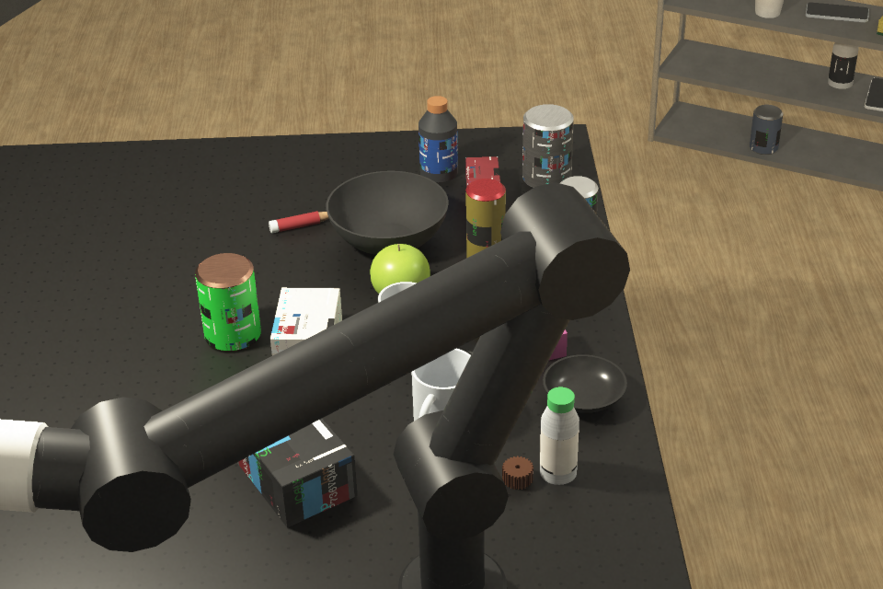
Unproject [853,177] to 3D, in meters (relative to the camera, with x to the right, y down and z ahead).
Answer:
(1.035, -0.295, 3.670)

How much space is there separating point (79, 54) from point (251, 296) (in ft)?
8.84

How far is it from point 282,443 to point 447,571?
0.29m

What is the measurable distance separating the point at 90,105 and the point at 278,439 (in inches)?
119.93

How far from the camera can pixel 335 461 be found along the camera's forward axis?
5.350 feet

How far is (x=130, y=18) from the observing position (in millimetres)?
4508

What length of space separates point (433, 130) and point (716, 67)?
1781mm

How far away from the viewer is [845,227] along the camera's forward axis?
352.0 cm

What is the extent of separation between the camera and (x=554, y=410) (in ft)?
5.34

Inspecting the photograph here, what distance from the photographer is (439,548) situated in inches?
56.97

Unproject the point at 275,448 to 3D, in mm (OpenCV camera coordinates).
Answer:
(-188, 174, 1650)

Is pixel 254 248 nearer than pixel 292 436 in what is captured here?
No

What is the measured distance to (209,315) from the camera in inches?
73.25

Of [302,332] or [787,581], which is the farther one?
[787,581]

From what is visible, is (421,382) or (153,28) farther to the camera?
(153,28)

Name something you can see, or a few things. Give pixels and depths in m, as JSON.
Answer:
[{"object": "bowl", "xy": [387, 210], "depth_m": 2.127}, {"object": "can", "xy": [228, 302], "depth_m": 1.841}]

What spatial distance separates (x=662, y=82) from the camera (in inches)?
161.97

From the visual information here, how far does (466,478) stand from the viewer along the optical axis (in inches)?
54.01
